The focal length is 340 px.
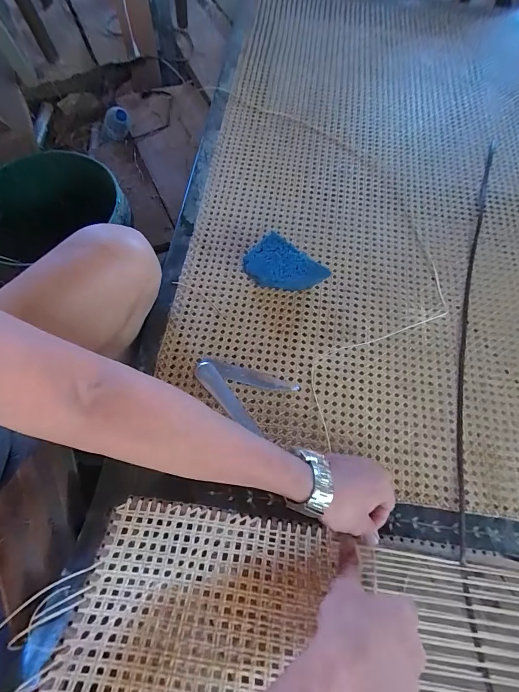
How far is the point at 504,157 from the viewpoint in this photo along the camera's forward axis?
2.248 feet

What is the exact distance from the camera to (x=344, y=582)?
1.090 ft

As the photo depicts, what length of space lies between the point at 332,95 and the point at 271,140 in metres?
0.19

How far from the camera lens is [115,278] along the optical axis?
0.41 m

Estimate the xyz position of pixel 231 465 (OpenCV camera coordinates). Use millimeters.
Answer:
(-26, 112, 322)

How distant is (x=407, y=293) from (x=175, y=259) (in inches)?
15.12

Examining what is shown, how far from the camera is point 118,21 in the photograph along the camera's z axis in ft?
4.58

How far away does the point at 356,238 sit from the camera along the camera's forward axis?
595mm

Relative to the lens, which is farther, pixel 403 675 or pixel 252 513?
pixel 252 513

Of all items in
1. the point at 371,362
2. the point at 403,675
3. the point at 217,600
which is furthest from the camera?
the point at 371,362

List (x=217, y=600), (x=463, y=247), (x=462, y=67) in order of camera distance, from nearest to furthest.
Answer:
1. (x=217, y=600)
2. (x=463, y=247)
3. (x=462, y=67)

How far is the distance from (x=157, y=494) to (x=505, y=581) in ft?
1.41

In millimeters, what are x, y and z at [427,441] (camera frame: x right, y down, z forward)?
(228, 130, 468)

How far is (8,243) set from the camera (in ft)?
2.78

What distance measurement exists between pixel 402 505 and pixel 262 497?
0.586 feet

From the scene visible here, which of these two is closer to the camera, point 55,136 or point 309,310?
point 309,310

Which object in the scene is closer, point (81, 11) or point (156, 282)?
point (156, 282)

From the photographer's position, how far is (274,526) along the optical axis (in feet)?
1.39

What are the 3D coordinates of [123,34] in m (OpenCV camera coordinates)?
(-0.557, -1.274, 1.405)

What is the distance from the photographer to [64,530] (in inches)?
24.49

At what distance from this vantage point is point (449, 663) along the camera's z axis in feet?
1.13

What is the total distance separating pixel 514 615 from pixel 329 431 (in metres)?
0.28

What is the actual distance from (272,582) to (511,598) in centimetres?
27.7
